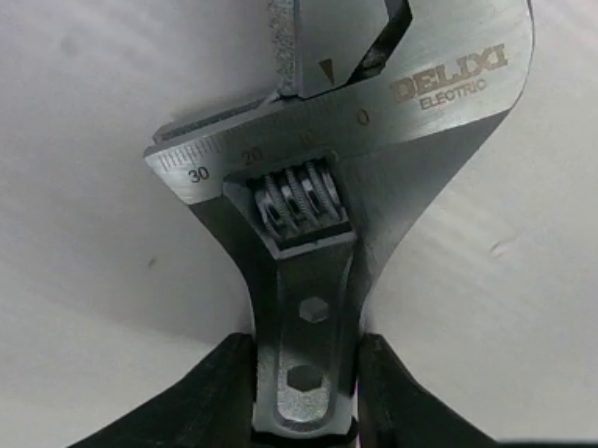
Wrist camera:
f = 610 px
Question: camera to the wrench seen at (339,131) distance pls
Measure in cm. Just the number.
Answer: 10.8

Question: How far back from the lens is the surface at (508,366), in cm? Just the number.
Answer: 15.9

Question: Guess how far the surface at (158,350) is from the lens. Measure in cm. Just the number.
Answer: 15.5

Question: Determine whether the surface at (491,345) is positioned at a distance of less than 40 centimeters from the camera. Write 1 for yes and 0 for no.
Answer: 1

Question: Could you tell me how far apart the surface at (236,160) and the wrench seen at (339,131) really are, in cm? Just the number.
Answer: 2.0

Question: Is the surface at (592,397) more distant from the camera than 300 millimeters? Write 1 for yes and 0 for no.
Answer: 0

